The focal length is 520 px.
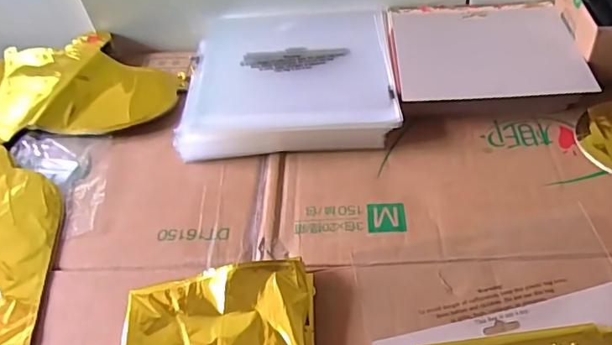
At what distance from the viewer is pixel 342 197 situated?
1.610ft

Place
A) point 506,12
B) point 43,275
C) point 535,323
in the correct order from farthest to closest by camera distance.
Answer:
point 506,12 > point 43,275 > point 535,323

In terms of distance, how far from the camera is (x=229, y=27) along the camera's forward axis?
670 mm

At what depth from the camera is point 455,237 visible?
43.9 centimetres

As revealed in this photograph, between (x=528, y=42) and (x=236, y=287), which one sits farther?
(x=528, y=42)

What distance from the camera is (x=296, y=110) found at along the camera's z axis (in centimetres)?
54.4

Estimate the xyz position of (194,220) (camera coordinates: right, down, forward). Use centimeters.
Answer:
(-10.3, 4.5, 49.5)

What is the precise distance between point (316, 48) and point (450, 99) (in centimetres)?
17.0

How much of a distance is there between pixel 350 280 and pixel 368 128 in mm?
168

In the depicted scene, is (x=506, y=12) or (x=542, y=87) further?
(x=506, y=12)

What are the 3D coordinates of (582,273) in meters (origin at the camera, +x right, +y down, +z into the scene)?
(0.216, 0.079, 0.392)

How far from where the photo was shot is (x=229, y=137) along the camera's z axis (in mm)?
524

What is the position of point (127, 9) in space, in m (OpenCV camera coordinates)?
(-0.224, -0.205, 0.692)

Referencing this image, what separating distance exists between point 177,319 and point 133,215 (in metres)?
0.143

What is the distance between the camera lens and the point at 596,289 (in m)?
0.383

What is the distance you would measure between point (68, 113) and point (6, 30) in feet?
1.648

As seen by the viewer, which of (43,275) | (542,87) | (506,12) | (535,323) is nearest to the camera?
(535,323)

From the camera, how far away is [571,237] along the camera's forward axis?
41.6cm

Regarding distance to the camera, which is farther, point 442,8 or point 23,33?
point 23,33

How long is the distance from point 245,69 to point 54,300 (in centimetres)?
30.4

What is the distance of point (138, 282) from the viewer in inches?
17.64

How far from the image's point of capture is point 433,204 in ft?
1.549

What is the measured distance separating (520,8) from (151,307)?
535 mm
